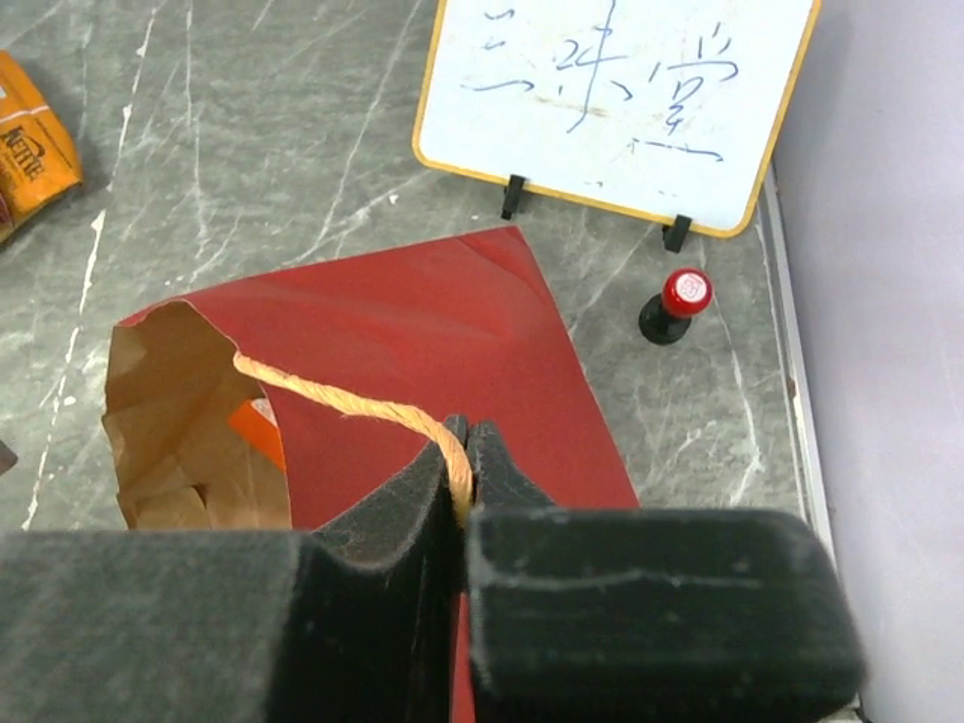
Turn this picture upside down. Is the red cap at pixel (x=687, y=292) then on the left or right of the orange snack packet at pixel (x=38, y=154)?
left
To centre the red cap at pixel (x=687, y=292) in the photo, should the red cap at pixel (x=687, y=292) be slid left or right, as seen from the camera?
left
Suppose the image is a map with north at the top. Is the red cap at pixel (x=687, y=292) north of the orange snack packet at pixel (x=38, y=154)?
no
